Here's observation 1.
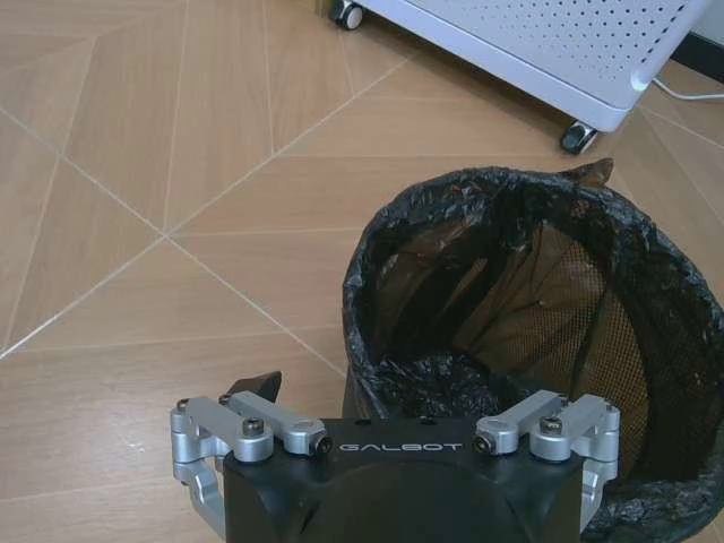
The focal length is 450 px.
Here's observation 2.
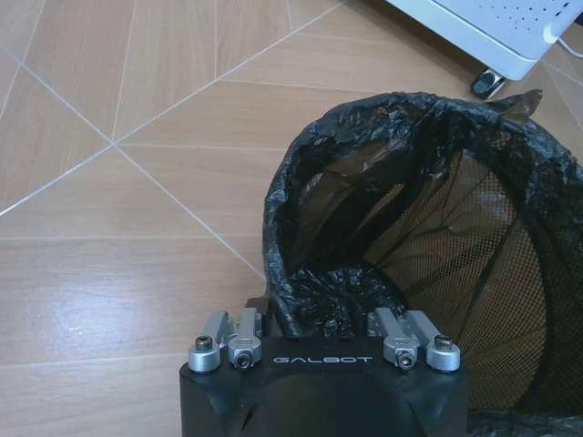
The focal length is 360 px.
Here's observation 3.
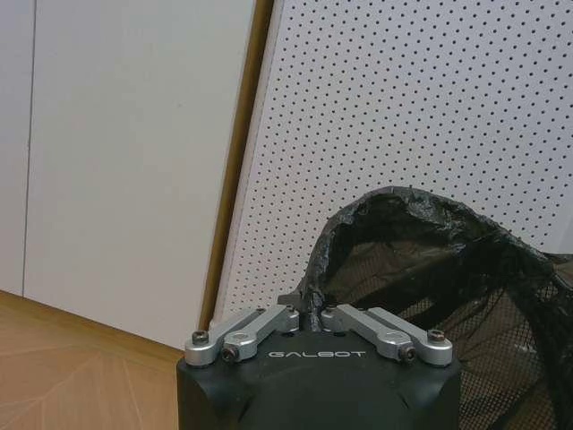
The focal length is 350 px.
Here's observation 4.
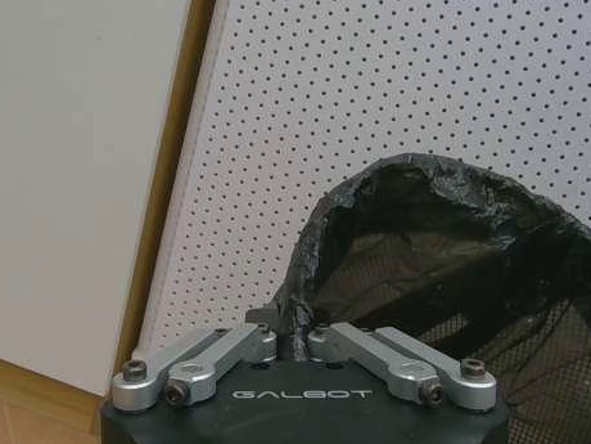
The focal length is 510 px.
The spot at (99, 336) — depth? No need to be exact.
68 cm
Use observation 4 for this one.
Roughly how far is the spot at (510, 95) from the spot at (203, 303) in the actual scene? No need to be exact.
45 cm
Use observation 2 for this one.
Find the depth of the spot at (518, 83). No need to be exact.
73 cm
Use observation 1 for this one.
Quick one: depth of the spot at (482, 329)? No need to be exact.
45 cm
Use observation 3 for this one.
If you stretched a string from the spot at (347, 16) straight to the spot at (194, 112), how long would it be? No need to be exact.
29 cm
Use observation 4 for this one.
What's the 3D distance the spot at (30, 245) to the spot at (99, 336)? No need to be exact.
15 cm
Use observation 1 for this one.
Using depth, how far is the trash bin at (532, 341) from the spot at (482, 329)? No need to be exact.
5 cm
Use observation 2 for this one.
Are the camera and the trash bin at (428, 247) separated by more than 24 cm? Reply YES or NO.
YES
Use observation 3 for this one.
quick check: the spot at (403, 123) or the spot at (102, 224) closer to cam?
The spot at (403, 123)
